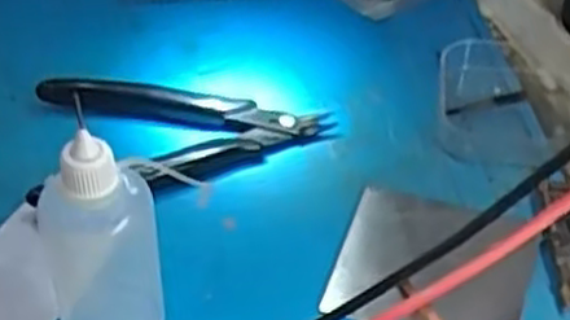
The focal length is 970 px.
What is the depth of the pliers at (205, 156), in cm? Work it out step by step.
Opposite edges: (38, 83), (328, 129)
Real span parallel to the image plane ≈ 12.0 cm
Span in pixels = √((328 − 38)² + (129 − 83)²) = 294 px
Depth = focal length × real span / span in pixels = 970 × 12.0 / 294 = 39.6 cm
